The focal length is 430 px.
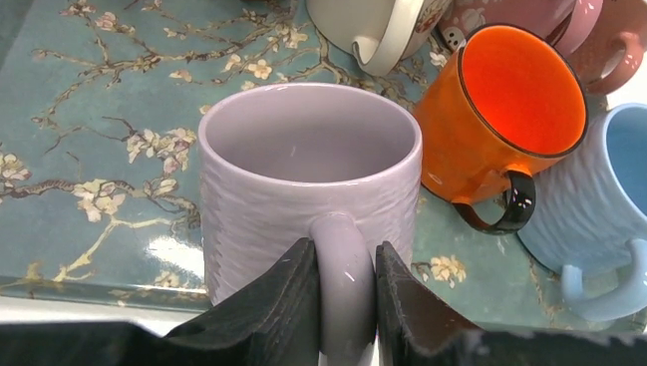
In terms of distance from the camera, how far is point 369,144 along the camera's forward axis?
0.194 meters

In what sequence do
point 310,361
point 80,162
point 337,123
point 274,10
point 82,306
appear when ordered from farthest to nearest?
point 274,10 → point 80,162 → point 82,306 → point 337,123 → point 310,361

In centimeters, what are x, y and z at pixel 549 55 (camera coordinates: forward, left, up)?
(25.3, -13.7, 7.8)

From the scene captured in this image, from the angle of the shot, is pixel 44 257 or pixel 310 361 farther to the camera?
pixel 44 257

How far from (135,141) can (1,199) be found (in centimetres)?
6.9

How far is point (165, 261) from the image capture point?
237 millimetres

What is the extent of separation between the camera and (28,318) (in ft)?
0.712

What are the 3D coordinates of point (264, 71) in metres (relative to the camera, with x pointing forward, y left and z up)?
(0.301, 0.039, 0.075)

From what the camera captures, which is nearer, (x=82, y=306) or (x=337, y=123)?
(x=337, y=123)

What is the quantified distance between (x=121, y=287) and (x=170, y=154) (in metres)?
0.080

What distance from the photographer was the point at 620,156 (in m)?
0.280

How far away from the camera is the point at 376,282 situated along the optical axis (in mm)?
126

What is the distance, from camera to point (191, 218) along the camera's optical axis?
25.0cm

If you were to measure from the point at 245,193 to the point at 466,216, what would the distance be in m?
0.164

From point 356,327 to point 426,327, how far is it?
0.052 metres

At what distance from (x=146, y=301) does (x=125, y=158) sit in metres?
0.082

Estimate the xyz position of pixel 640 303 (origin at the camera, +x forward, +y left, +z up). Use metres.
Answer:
(0.217, -0.173, -0.066)

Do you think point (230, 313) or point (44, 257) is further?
point (44, 257)

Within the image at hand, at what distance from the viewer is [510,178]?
22.2 cm

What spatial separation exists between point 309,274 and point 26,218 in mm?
187

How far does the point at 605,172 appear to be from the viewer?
227mm

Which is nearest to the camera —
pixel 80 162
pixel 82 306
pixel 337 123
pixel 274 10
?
pixel 337 123

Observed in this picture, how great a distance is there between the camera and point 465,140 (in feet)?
0.758
